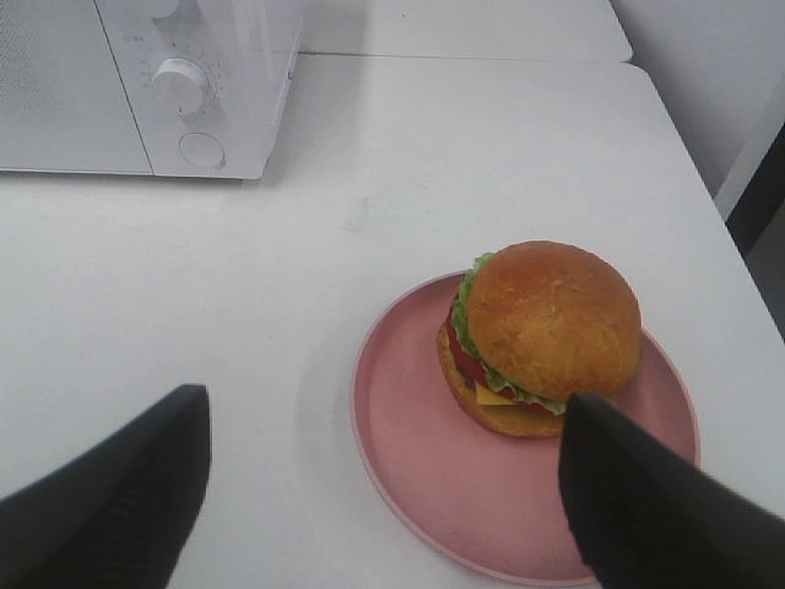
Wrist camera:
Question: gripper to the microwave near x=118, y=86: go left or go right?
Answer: My answer: left.

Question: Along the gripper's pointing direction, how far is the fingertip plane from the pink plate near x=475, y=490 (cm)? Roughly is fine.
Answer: I'd say 17 centimetres.

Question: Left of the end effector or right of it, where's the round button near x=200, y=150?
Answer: left

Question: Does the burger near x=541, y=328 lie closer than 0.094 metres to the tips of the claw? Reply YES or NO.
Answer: NO

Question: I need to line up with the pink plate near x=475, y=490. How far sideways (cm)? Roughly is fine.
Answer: Probably 5 centimetres to the right.

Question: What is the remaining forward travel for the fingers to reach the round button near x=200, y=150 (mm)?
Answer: 401 millimetres along the approach axis.

